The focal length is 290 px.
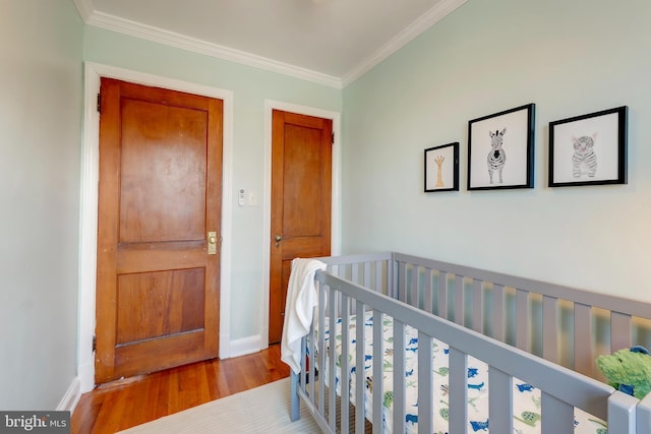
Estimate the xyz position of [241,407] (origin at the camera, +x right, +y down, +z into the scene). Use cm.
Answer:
(-50, 114, 173)

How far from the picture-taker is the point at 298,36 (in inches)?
81.5

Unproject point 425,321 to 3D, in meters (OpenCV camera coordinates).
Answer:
(0.29, 0.30, 0.83)

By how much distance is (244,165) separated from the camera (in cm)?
236

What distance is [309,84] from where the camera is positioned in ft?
8.73

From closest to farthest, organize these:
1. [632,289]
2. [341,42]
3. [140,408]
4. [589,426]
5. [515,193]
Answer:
[589,426], [632,289], [515,193], [140,408], [341,42]

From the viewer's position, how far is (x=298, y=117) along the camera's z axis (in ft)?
8.53

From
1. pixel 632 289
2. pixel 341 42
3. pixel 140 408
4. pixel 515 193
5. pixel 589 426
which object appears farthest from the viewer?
pixel 341 42

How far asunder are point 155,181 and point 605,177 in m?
2.48

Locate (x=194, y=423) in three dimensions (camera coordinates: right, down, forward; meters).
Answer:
(-0.72, 1.13, 1.58)

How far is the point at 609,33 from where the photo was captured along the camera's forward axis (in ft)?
3.63

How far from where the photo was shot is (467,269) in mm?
1581

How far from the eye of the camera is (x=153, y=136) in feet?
6.74

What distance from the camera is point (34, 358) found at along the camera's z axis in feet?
4.27

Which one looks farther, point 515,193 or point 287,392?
point 287,392

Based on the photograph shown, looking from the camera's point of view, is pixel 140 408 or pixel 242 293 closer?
pixel 140 408

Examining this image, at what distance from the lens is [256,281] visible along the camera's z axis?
244cm

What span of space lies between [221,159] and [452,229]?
68.7 inches

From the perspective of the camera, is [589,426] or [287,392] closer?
[589,426]

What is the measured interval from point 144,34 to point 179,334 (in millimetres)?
2168

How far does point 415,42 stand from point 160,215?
7.10ft

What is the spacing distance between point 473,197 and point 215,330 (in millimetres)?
2083

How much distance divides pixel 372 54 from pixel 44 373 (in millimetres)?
2844
